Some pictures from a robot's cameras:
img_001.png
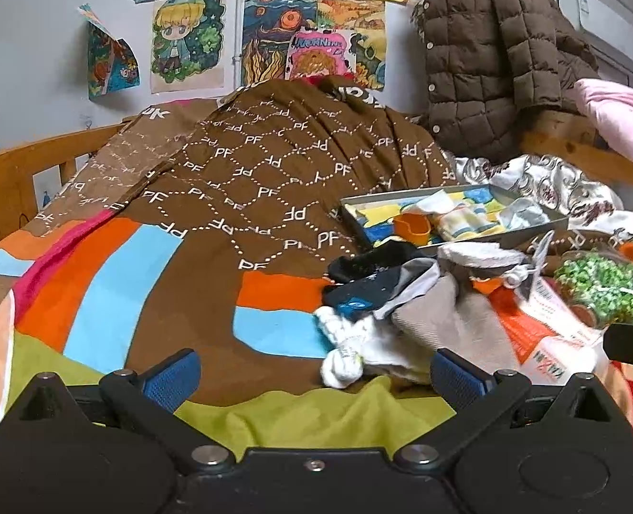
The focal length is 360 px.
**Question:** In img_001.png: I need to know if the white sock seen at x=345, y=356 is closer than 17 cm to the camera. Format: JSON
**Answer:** {"answer": false}

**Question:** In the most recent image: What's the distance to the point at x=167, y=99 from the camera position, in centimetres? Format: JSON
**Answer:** {"answer_cm": 109.1}

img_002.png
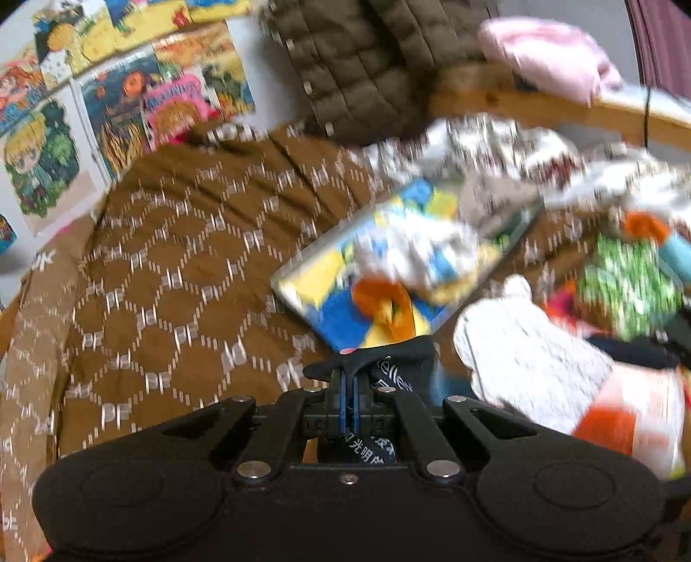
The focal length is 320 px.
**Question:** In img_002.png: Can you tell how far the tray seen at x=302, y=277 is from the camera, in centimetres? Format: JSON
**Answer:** {"answer_cm": 47.2}

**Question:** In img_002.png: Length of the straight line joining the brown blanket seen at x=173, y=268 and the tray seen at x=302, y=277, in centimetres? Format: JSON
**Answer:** {"answer_cm": 19.5}

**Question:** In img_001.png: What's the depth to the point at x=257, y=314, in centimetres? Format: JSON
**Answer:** {"answer_cm": 31.8}

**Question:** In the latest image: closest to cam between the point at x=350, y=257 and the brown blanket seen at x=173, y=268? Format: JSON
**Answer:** {"answer": "brown blanket seen at x=173, y=268"}

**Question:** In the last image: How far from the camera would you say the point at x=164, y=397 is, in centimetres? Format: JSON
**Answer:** {"answer_cm": 28.8}

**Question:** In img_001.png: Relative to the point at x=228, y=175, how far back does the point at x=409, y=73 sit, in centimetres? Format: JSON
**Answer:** {"answer_cm": 60.4}

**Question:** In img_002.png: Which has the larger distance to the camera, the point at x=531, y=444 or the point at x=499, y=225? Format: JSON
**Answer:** {"answer": "point at x=499, y=225"}

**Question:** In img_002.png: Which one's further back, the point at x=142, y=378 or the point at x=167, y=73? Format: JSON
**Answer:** {"answer": "point at x=167, y=73"}

